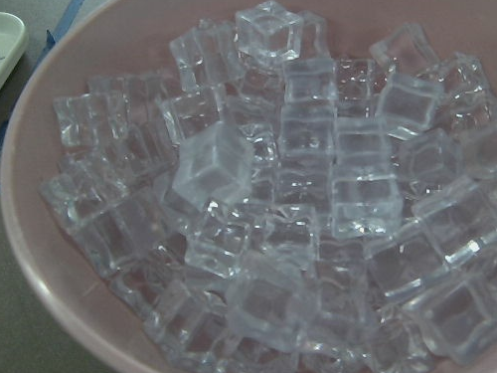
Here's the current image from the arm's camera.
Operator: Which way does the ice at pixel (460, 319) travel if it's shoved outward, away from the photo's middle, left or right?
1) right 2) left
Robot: 1
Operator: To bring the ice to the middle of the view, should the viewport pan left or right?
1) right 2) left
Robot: 1
